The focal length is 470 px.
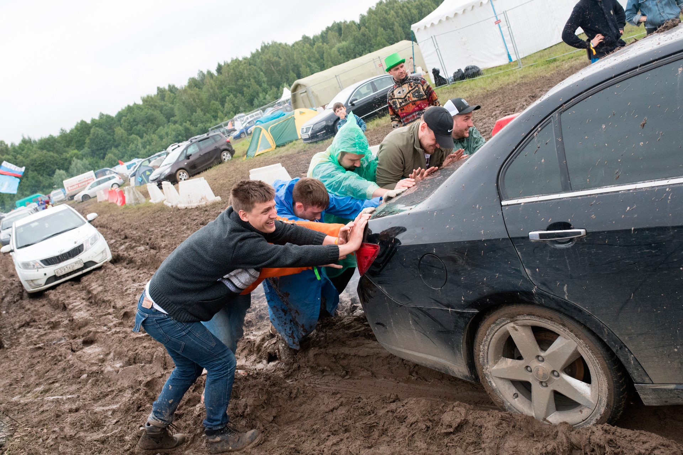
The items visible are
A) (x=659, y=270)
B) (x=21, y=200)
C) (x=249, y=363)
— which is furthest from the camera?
(x=21, y=200)

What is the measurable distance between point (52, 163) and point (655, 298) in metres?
89.6

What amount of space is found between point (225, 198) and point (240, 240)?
10.5 meters

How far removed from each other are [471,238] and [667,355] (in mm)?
873

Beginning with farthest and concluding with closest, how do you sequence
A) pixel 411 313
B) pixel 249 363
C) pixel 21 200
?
pixel 21 200 > pixel 249 363 > pixel 411 313

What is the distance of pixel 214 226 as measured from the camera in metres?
2.84

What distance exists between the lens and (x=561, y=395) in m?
2.33

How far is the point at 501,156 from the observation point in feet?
7.13

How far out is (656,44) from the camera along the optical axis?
1875 mm

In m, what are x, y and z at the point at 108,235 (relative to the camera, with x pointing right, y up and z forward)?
(-6.96, -0.24, 14.05)

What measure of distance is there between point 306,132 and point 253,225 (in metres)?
14.5

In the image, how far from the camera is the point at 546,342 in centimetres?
221

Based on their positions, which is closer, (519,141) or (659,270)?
(659,270)

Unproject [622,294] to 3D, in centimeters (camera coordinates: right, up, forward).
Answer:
(110, -26, 185)

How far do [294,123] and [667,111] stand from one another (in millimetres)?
19546

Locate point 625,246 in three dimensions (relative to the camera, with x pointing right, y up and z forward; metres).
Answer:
(1.08, -0.07, 1.79)

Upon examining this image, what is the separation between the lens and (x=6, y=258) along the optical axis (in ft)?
62.1

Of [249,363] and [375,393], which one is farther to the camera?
[249,363]

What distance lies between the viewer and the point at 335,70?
2911 cm

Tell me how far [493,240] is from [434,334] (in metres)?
0.68

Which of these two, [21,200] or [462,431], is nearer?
[462,431]

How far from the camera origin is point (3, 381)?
519cm

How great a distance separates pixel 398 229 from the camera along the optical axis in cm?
252
